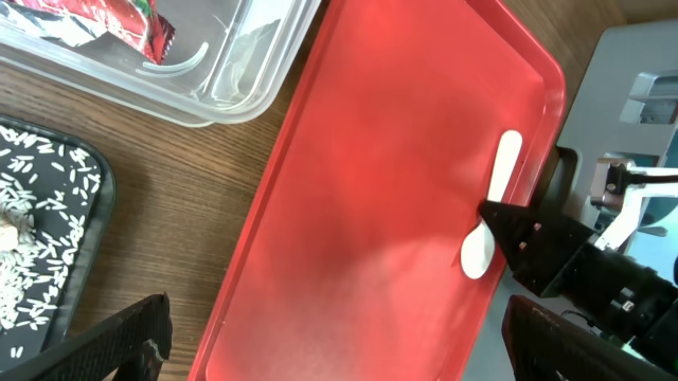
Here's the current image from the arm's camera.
From the current fingertip position, the red-and-white wrapper seen at (117, 16) is reached by moving 10.4 cm left, 7.6 cm up and 10.8 cm forward.
